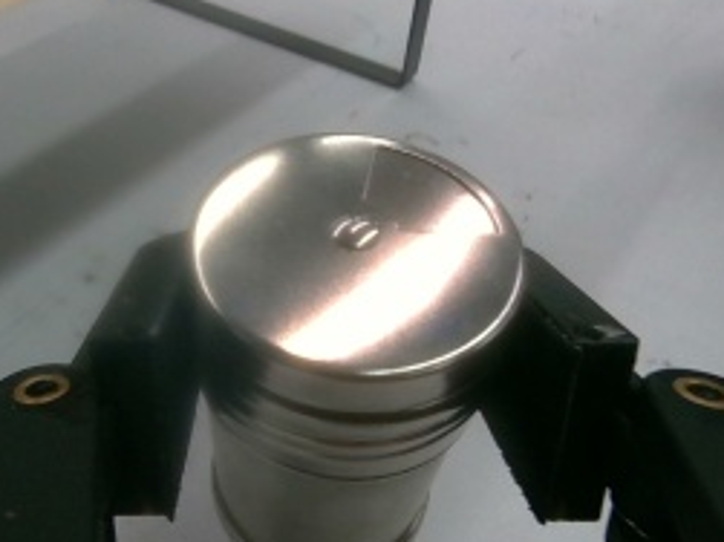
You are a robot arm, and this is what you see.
- what depth is the spot at pixel column 451, row 4 at
(in centimetres)
- Around 37.9 cm.
- What is the distance between the round silver metal canister located at column 356, row 260 and the spot at pixel column 200, row 188, measured point to point, in centimetres?
- Around 19.9 cm, point to point.
- need distance the spot at pixel column 451, row 4 to the spot at pixel column 526, row 171
(in centimetres)
- ~15.7 cm
- How long would a straight line from the spot at pixel column 514, row 82 to the spot at pixel column 367, row 249 be, in centimetres?
- Just about 28.4 cm.
